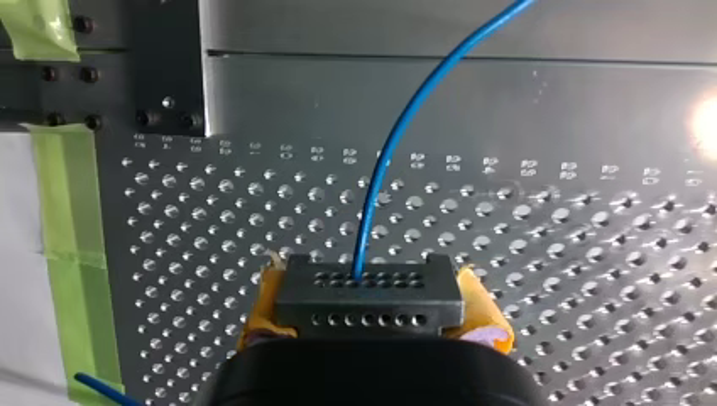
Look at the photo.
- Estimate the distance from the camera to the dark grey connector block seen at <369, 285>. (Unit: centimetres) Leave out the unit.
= 11.4
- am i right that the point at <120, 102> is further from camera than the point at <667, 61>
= yes
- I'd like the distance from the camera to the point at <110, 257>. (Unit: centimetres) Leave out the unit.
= 35.7
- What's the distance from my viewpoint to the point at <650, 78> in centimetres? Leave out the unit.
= 25.1
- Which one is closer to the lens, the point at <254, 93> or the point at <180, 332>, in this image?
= point at <254, 93>
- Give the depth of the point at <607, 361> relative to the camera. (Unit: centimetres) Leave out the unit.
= 29.2
